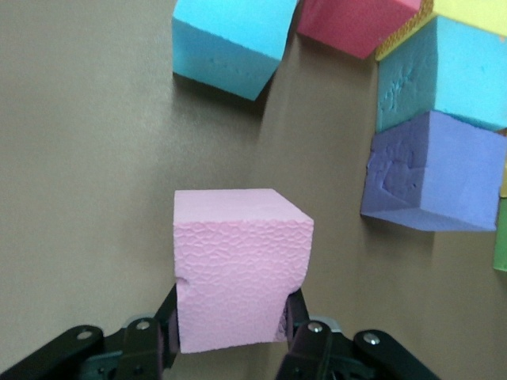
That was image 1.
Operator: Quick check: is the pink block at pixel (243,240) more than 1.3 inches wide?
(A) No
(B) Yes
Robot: B
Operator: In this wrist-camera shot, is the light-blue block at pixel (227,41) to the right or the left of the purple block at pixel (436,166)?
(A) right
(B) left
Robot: B
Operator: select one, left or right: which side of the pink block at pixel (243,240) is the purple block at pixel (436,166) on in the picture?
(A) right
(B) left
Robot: A
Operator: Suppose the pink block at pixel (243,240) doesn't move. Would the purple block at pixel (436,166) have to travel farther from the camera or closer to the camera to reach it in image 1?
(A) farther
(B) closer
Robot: B
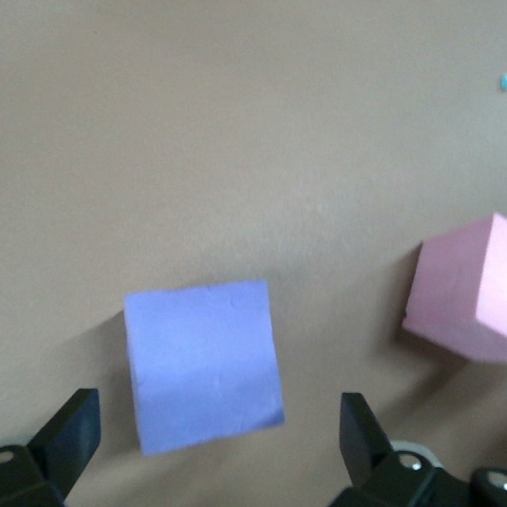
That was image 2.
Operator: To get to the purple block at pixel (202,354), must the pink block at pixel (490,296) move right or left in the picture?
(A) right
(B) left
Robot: B
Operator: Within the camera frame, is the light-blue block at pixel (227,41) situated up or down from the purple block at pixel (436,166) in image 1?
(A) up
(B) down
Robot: A
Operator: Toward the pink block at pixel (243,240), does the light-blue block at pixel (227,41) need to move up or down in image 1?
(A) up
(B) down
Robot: B
